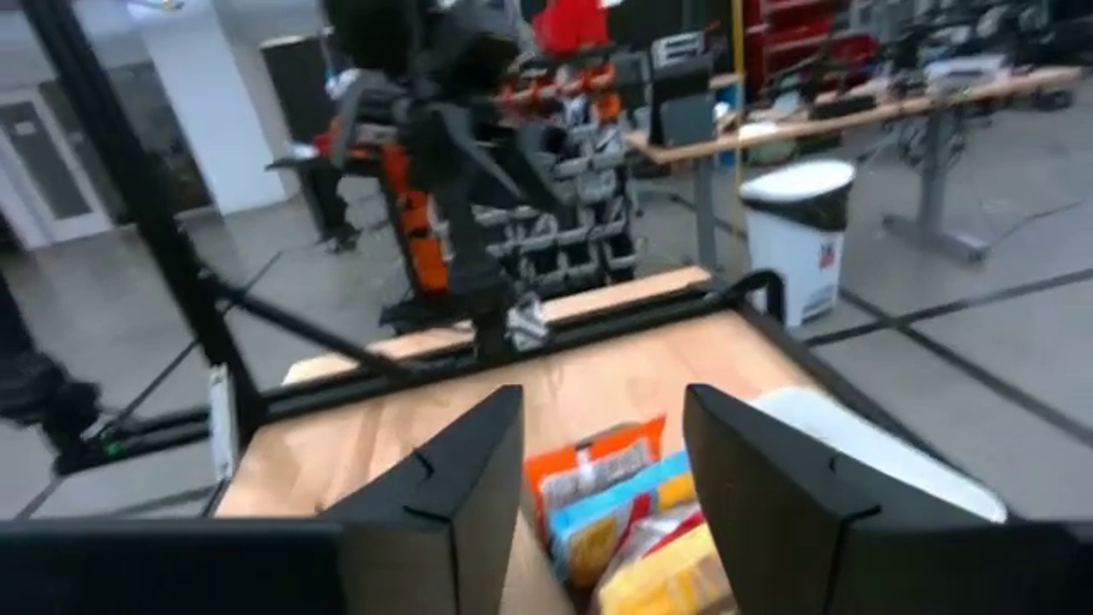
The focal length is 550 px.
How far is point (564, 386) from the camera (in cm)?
74.2
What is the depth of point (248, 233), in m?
5.149
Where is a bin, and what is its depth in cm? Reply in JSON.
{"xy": [794, 199], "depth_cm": 211.6}
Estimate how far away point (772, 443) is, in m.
0.078
